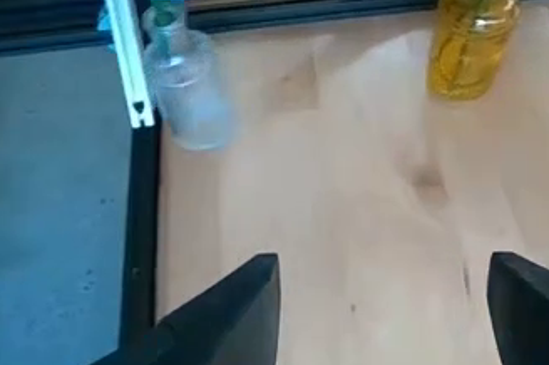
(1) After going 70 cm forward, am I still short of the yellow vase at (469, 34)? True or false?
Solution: false
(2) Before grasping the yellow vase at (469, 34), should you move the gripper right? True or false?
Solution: true
